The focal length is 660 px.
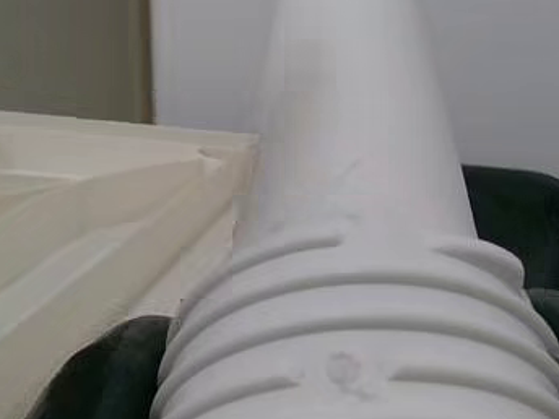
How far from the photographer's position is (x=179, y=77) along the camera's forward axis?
61.6 cm

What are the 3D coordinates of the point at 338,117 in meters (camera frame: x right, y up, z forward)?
(0.009, 0.013, 0.098)

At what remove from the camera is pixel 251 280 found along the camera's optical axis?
6.6cm

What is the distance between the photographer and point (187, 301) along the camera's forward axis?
71mm

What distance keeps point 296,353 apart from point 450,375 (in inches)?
0.54

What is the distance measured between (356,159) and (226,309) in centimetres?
3.1

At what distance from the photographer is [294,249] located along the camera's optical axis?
0.067 meters

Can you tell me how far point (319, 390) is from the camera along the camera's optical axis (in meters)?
0.055

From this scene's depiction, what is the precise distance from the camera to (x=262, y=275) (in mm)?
66

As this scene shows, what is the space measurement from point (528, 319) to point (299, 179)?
0.112 ft

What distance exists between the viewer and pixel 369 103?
0.101 m

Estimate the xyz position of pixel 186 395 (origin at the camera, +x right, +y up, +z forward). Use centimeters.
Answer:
(-0.9, -1.8, 6.2)

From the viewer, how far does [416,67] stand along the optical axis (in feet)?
0.378

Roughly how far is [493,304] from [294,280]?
0.020 metres

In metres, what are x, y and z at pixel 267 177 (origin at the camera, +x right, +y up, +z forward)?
(-0.002, 0.004, 0.091)

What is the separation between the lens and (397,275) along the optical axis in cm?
6.2
